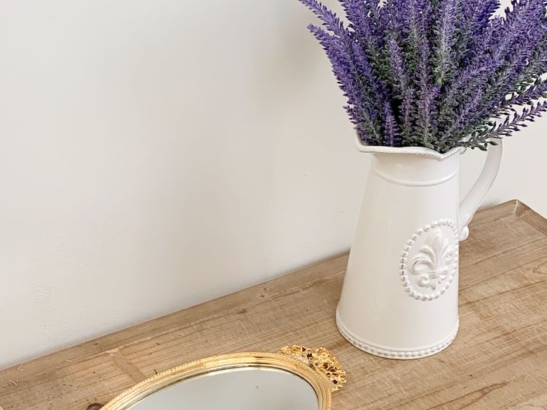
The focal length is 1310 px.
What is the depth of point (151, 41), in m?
1.095
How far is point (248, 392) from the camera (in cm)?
116.5
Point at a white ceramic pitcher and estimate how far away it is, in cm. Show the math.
Location: (410, 252)
Endpoints: (383, 356), (433, 151)
Apparent span = √((433 - 383)² + (356 - 151)²) = 211 px
Physical span ≈ 18.1 cm
Depth = focal length × physical span / apparent span = 1310 × 18.1 / 211 = 112.4 cm
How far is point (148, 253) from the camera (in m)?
1.226
